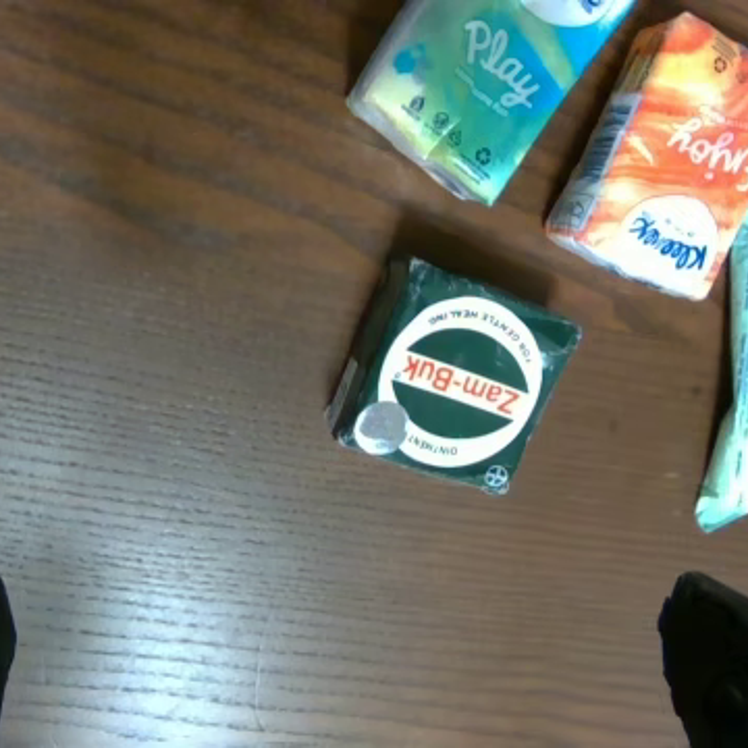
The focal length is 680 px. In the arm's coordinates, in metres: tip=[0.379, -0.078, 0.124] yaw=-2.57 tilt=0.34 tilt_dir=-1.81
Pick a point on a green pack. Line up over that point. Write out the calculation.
Green pack: pixel (462, 352)
Going straight down, the gripper lands at: (225, 391)
Offset right in the image ≈ 0.068 m
Offset up in the image ≈ 0.016 m
Image right, in the arm's axes = (cos(yaw), sin(yaw)) = (cos(-2.57), sin(-2.57)) = (-0.841, -0.541)
Image up, in the arm's axes = (-sin(yaw), cos(yaw)) = (0.541, -0.841)
Move = offset right × image right + offset up × image up = 0.068 × (-0.841, -0.541) + 0.016 × (0.541, -0.841) = (-0.049, -0.050) m
Target = tip + move = (0.379, -0.078) + (-0.049, -0.050) = (0.330, -0.128) m
Length of the move = √((-0.049)² + (-0.050)²) = 0.070 m
Lined up to begin with (within 0.02 m)? 0.070 ≥ 0.02, so no
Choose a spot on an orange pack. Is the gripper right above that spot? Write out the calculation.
Orange pack: pixel (703, 111)
Going straight down, the gripper lands at: (225, 391)
Offset right in the image ≈ 0.141 m
Offset up in the image ≈ 0.089 m
Image right, in the arm's axes = (cos(yaw), sin(yaw)) = (cos(-2.57), sin(-2.57)) = (-0.841, -0.541)
Image up, in the arm's axes = (-sin(yaw), cos(yaw)) = (0.541, -0.841)
Move = offset right × image right + offset up × image up = 0.141 × (-0.841, -0.541) + 0.089 × (0.541, -0.841) = (-0.070, -0.151) m
Target = tip + move = (0.379, -0.078) + (-0.070, -0.151) = (0.309, -0.229) m
Length of the move = √((-0.070)² + (-0.151)²) = 0.166 m
Lined up (within 0.02 m)? 0.166 ≥ 0.02, so no
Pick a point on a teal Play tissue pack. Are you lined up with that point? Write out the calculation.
Teal Play tissue pack: pixel (481, 61)
Going straight down, the gripper lands at: (225, 391)
Offset right in the image ≈ 0.066 m
Offset up in the image ≈ 0.097 m
Image right, in the arm's axes = (cos(yaw), sin(yaw)) = (cos(-2.57), sin(-2.57)) = (-0.841, -0.541)
Image up, in the arm's axes = (-sin(yaw), cos(yaw)) = (0.541, -0.841)
Move = offset right × image right + offset up × image up = 0.066 × (-0.841, -0.541) + 0.097 × (0.541, -0.841) = (-0.003, -0.117) m
Target = tip + move = (0.379, -0.078) + (-0.003, -0.117) = (0.376, -0.195) m
Length of the move = √((-0.003)² + (-0.117)²) = 0.117 m
Lined up (within 0.02 m)? 0.117 ≥ 0.02, so no
